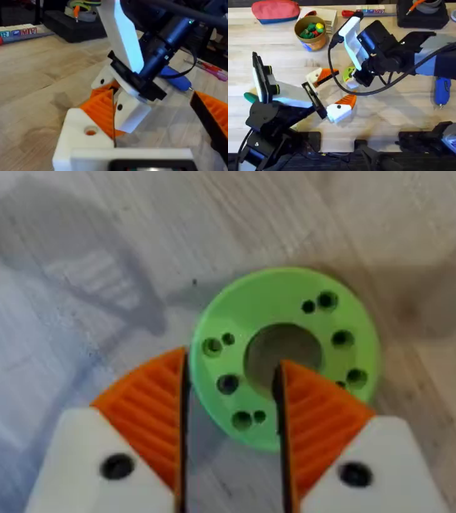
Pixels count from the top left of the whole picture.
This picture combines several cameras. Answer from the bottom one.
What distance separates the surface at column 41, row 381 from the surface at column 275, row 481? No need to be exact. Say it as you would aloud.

fourteen centimetres

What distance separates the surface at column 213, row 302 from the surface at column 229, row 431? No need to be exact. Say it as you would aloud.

six centimetres

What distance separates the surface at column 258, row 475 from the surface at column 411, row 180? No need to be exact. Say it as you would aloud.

seventeen centimetres

